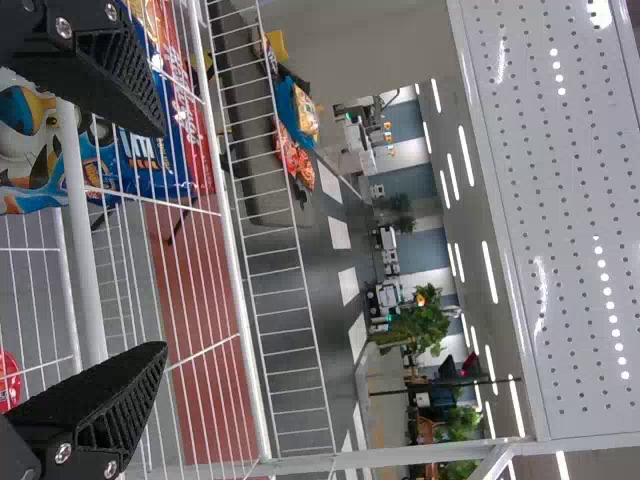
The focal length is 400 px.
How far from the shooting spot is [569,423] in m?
0.454

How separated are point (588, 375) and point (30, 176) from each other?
0.679 metres

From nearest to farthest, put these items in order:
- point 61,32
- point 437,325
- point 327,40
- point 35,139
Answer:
point 61,32 → point 35,139 → point 327,40 → point 437,325

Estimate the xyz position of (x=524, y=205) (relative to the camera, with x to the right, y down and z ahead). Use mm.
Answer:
(233, -38, 457)

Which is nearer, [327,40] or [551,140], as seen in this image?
[551,140]

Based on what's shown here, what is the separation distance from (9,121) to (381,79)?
1935mm

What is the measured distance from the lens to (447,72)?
210.7 cm

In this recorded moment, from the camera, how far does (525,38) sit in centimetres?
46.7

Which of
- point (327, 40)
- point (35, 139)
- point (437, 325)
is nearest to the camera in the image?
point (35, 139)

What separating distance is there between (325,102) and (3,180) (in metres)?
1.981

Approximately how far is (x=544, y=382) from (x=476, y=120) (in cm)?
32.1

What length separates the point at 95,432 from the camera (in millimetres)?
112

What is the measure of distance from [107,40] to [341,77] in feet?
6.878

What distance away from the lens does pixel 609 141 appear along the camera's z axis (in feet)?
1.455

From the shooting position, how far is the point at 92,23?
0.333 feet

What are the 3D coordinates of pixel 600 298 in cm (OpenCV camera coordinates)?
(31.4, 6.9, 44.4)

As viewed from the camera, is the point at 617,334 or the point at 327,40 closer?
the point at 617,334

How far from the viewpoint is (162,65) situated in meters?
0.499

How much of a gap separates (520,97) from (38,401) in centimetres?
52.0

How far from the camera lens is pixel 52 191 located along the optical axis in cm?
45.6

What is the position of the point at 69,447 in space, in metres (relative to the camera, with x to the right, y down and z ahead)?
(-0.064, 0.053, 0.098)

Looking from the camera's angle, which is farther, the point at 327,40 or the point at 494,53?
the point at 327,40

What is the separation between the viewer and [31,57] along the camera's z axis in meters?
0.094
